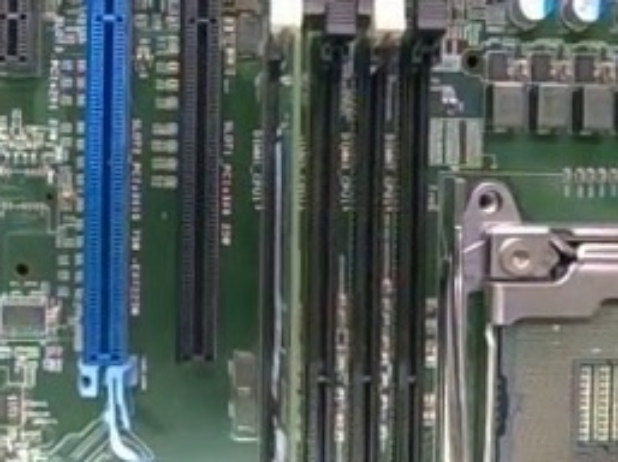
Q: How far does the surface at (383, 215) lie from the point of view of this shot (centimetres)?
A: 21.9 cm
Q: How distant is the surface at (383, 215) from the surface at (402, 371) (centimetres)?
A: 3.6 cm
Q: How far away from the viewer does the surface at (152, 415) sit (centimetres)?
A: 21.5 cm
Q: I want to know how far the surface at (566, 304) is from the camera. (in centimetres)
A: 21.9 cm
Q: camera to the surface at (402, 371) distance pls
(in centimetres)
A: 22.0 cm
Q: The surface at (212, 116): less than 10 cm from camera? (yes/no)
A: no
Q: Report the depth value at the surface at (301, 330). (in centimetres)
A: 21.7 cm
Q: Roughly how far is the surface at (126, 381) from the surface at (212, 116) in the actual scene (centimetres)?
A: 6.2 cm
